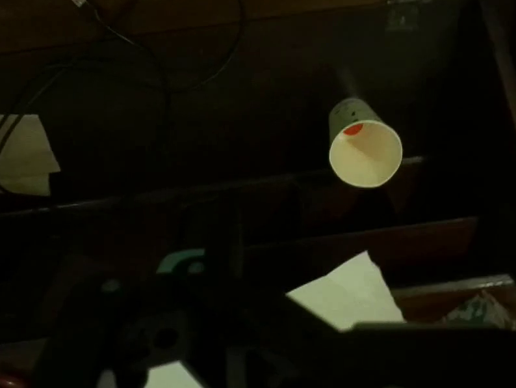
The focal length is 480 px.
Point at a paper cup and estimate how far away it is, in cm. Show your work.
Pixel: (366, 144)
Edges: (328, 117), (390, 177)
Size in pixels = sqrt((390 - 328)^2 + (177 - 117)^2) = 86 px
Real size: about 11.3 cm
Depth = focal length * real size / size in pixels = 480 * 11.3 / 86 = 63.1 cm
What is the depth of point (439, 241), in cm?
57.6
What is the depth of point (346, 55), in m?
0.617
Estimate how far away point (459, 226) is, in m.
0.573
